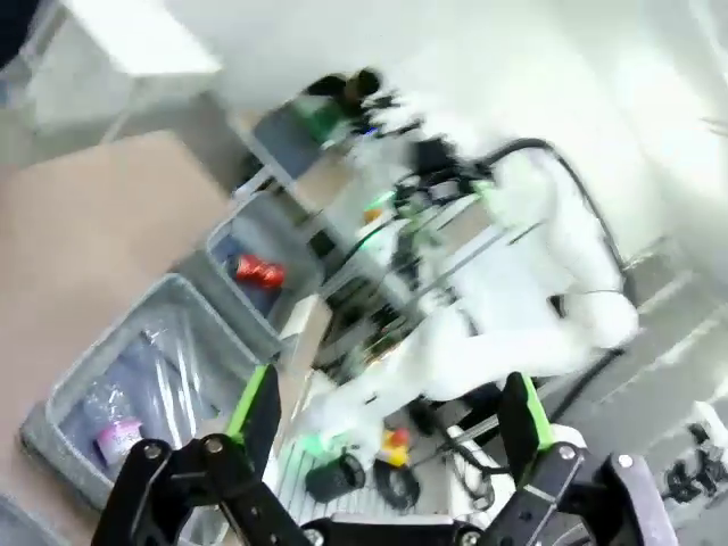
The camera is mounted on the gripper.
The spot at pixel 358,168 appears at a camera distance of 8.9 feet.
Between the spot at pixel 345,435 and the spot at pixel 208,126, the lens is nearest to the spot at pixel 345,435.
The photo places the spot at pixel 222,139 at a depth of 10.2 feet.
The nearer to the camera, of the spot at pixel 684,288 and the spot at pixel 123,274, is the spot at pixel 123,274.
The estimated depth of the spot at pixel 678,363 from the camera is 7.3 feet.
The distance of the spot at pixel 123,274 from the spot at pixel 345,435 is about 1.9 feet.
Measured point to point, the spot at pixel 222,139 and the spot at pixel 358,168 are 4.1 feet apart.
